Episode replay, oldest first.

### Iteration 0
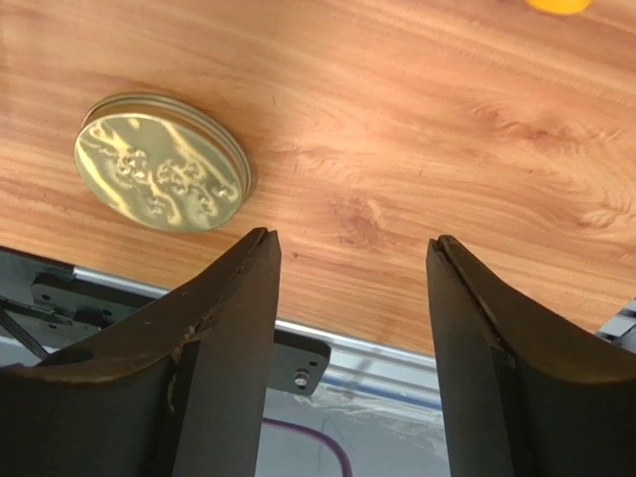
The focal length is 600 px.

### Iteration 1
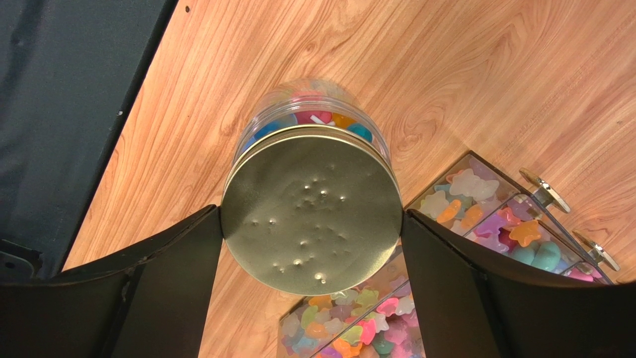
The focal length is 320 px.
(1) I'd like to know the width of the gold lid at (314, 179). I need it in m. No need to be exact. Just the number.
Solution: 0.08
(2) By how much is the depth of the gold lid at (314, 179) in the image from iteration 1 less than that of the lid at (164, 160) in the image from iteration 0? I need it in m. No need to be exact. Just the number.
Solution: 0.15
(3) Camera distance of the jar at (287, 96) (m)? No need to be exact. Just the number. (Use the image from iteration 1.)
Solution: 0.17
